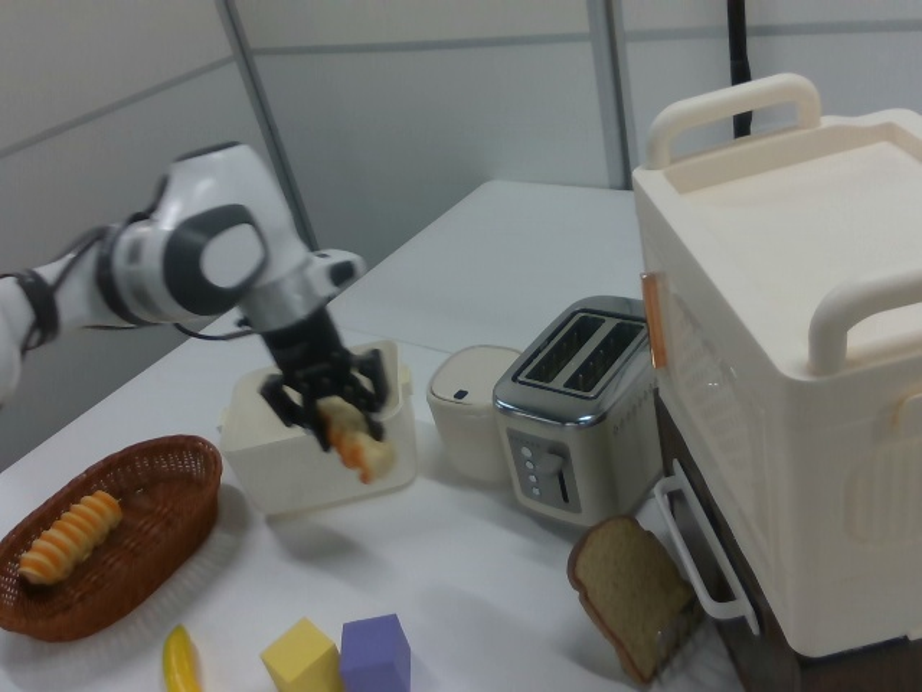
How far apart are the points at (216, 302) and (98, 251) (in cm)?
12.4
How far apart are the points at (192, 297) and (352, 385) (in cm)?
24.7
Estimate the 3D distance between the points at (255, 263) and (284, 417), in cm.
23.0
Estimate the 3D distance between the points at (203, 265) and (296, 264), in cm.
12.6
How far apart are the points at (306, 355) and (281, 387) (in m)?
0.082
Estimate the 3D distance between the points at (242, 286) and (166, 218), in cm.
8.7
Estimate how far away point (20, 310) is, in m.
0.725
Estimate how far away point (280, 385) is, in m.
0.950
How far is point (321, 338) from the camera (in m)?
0.890
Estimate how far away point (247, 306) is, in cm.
85.7
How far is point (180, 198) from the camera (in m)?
0.773
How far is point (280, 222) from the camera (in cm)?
83.7
